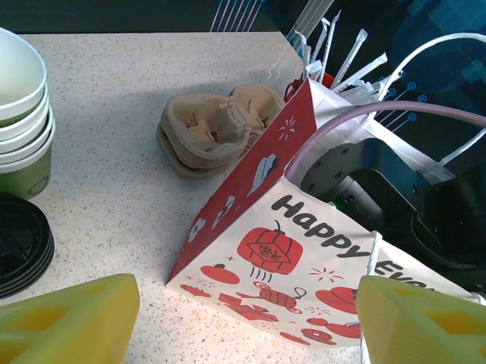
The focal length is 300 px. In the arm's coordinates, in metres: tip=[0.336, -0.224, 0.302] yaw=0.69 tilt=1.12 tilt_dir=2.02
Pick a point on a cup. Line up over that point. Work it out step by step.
Cup: at (23, 67)
Where the gripper would land: (129, 348)
Error right in the image ≈ -0.142 m
Error up in the image ≈ 0.177 m
Image right, in the arm's axes = (cos(yaw), sin(yaw)) = (cos(0.69), sin(0.69)) = (0.771, 0.637)
Image up, in the arm's axes = (-sin(yaw), cos(yaw)) = (-0.637, 0.771)
Move = error right · image right + error up · image up = -0.142 · (0.771, 0.637) + 0.177 · (-0.637, 0.771) = (-0.222, 0.046) m
Target = tip + move = (0.336, -0.224) + (-0.222, 0.046) = (0.114, -0.178) m
Distance to move = √((-0.222)² + 0.046²) = 0.227 m
Already lined up (within 0.02 m)? 0.227 ≥ 0.02, so no
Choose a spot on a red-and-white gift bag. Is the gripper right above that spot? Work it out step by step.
Red-and-white gift bag: at (270, 257)
Where the gripper would land: (129, 348)
Error right in the image ≈ 0.069 m
Error up in the image ≈ 0.053 m
Image right, in the arm's axes = (cos(yaw), sin(yaw)) = (cos(0.69), sin(0.69)) = (0.771, 0.637)
Image up, in the arm's axes = (-sin(yaw), cos(yaw)) = (-0.637, 0.771)
Move = error right · image right + error up · image up = 0.069 · (0.771, 0.637) + 0.053 · (-0.637, 0.771) = (0.019, 0.085) m
Target = tip + move = (0.336, -0.224) + (0.019, 0.085) = (0.355, -0.139) m
Distance to move = √(0.019² + 0.085²) = 0.087 m
Lined up (within 0.02 m)? 0.087 ≥ 0.02, so no
